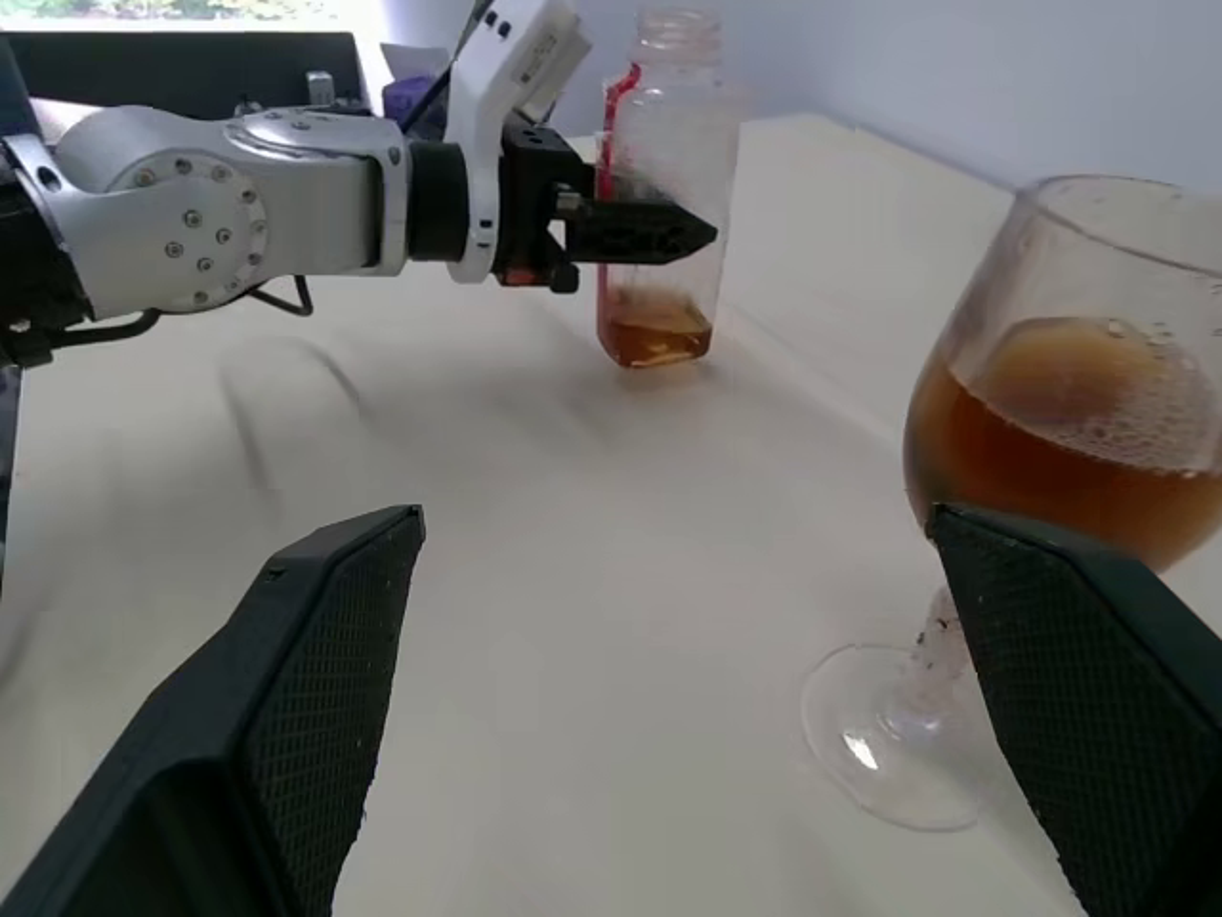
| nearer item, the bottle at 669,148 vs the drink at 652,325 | the bottle |
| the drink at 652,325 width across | 6.2cm |
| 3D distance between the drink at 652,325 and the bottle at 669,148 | 9.3cm |
